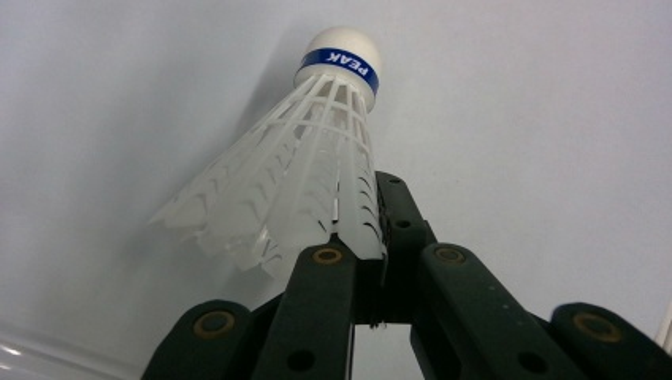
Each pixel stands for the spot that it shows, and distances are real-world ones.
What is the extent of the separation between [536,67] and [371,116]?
85 millimetres

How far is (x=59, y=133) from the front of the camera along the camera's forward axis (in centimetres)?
12.6

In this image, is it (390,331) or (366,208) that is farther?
(390,331)

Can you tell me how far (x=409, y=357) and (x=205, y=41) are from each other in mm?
161

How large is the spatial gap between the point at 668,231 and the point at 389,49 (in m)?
0.176

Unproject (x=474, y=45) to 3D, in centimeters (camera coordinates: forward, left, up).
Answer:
(15.5, -6.3, 6.6)

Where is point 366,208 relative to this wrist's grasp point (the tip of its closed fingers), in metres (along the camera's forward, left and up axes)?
(-0.018, 0.002, -0.003)

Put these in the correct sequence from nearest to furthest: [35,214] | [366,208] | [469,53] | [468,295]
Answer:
[468,295]
[366,208]
[35,214]
[469,53]

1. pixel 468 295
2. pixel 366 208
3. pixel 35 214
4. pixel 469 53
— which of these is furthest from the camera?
pixel 469 53

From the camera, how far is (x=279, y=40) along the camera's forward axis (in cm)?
13.9

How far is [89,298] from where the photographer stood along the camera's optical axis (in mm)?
132

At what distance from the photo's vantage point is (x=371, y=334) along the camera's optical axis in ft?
0.504

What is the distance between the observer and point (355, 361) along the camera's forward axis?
153 mm

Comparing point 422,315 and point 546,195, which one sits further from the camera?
point 546,195

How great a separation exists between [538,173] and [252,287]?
5.56 inches

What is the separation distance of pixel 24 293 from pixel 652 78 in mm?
296

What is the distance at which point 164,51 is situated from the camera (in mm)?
131

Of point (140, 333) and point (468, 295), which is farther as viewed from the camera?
point (140, 333)

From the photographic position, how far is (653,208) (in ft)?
0.584

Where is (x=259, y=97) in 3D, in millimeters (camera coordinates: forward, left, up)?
(139, 31, 38)

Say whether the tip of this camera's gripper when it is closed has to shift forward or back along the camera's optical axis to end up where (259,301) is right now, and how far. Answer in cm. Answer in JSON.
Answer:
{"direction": "forward", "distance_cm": 2.8}

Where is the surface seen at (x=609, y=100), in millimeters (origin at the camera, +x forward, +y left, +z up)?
(170, -136, 45)

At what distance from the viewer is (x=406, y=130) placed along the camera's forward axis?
0.151m

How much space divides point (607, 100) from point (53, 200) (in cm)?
24.9

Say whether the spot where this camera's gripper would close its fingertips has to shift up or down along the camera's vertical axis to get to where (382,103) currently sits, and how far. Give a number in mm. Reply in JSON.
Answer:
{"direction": "up", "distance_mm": 39}

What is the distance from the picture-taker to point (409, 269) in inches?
3.19

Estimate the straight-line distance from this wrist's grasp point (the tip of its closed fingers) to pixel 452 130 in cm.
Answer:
6.7
